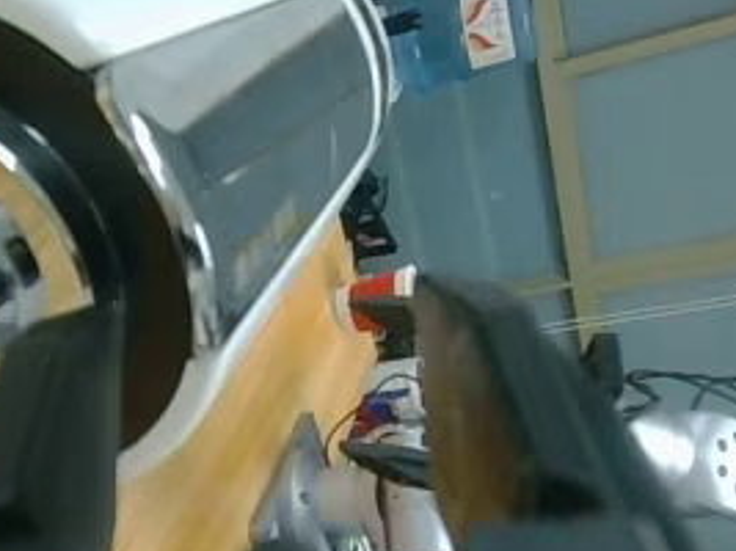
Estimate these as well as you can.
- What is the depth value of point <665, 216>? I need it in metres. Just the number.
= 2.73
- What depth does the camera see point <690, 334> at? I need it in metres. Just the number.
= 2.86
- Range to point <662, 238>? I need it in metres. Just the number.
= 2.75
